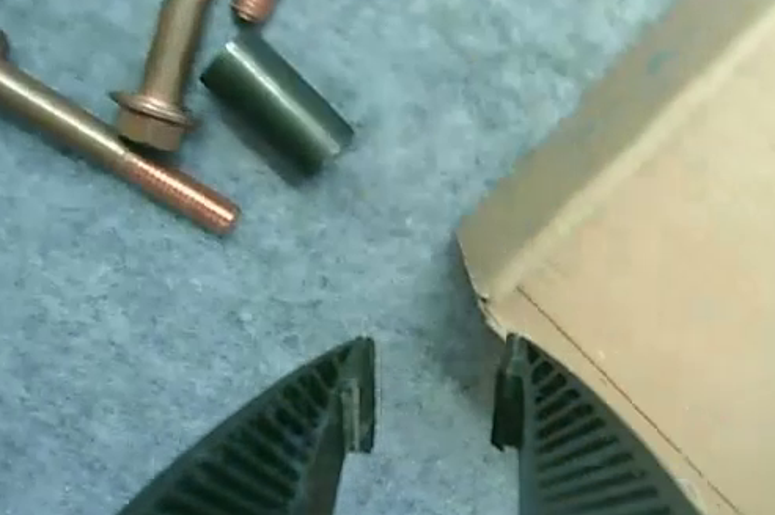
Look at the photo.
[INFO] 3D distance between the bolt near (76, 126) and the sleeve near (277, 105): 48 mm
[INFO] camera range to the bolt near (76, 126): 166 mm
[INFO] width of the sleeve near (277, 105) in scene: 16 mm
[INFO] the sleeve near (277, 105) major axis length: 35 mm
